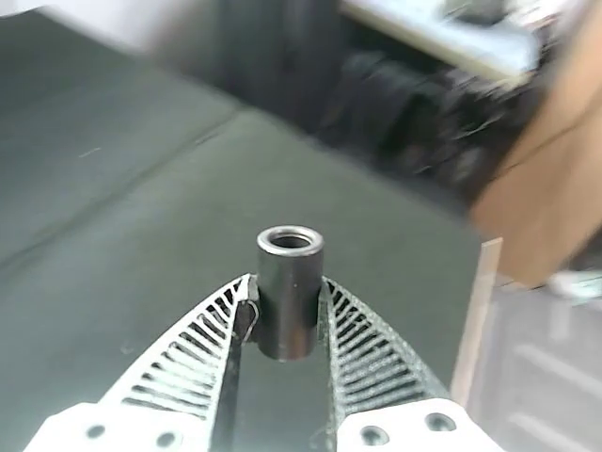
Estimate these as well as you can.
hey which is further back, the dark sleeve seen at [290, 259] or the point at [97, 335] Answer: The point at [97, 335] is the more distant one.
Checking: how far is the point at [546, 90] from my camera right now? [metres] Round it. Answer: Close to 1.05 m.
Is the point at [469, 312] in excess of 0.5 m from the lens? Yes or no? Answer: No
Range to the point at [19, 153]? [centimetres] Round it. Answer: 36 cm or so.
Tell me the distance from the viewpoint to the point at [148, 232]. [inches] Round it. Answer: 13 in.
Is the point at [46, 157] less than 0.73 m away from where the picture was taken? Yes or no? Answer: Yes
